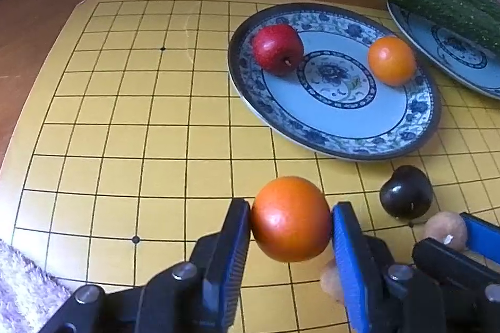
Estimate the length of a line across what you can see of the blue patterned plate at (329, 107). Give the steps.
Actual span ≈ 14.6 cm
Opposite edges: (232, 37), (437, 126)
Span in pixels = sqrt((437 - 232)^2 + (126 - 37)^2) = 223 px
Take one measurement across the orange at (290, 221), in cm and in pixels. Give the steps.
Actual span ≈ 3.2 cm
Opposite edges: (286, 176), (295, 261)
Span in pixels = sqrt((295 - 286)^2 + (261 - 176)^2) = 85 px
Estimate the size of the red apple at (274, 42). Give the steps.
Actual span ≈ 3.1 cm
Opposite edges: (266, 26), (289, 71)
Span in pixels = sqrt((289 - 266)^2 + (71 - 26)^2) = 51 px
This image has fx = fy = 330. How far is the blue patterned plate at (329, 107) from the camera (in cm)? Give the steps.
Distance = focal length * actual span / span in pixels = 330 * 14.6 / 223 = 21.6 cm
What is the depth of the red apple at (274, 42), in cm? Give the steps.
Distance = focal length * actual span / span in pixels = 330 * 3.1 / 51 = 20.1 cm
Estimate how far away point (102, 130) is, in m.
0.165
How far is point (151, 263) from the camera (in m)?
0.128
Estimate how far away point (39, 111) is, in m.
0.162
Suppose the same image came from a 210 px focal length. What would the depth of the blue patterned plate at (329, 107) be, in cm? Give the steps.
Distance = focal length * actual span / span in pixels = 210 * 14.6 / 223 = 13.7 cm
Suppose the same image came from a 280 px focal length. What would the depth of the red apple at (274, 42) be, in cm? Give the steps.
Distance = focal length * actual span / span in pixels = 280 * 3.1 / 51 = 17.0 cm
